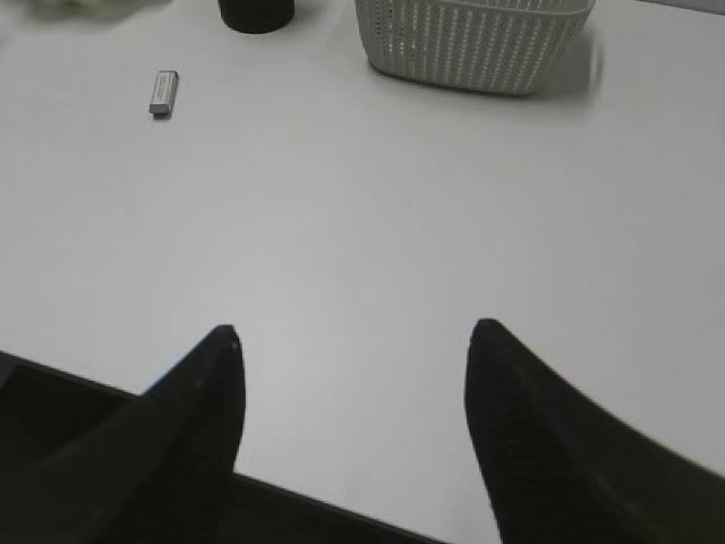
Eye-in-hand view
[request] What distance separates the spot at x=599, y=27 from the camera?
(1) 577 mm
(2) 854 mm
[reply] 1
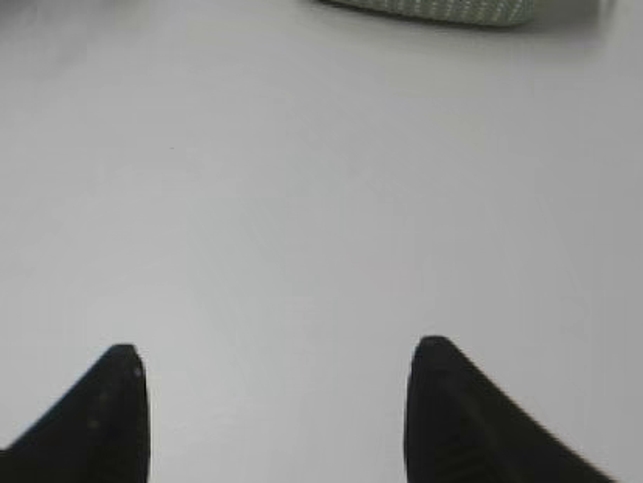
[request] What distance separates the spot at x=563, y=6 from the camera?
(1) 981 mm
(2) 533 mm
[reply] 2
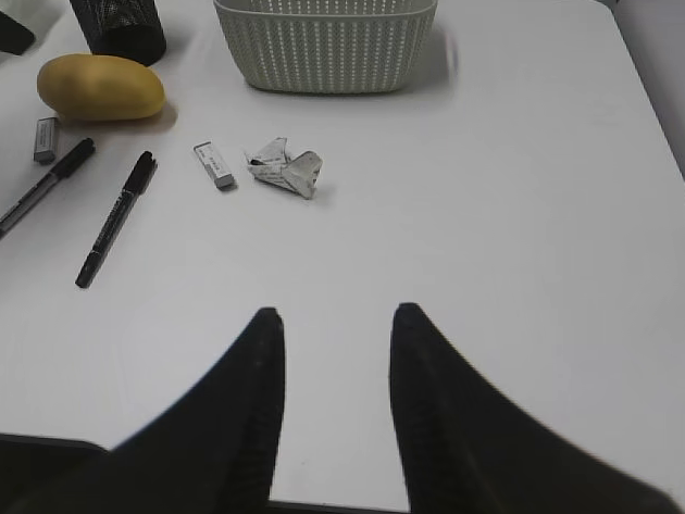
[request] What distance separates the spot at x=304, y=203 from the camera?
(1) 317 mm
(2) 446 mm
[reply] 2
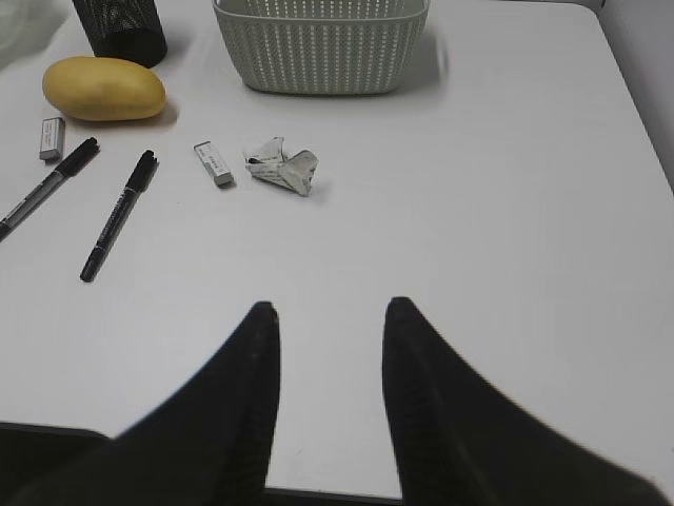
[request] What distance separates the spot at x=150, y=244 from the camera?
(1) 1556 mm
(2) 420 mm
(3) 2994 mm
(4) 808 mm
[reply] 2
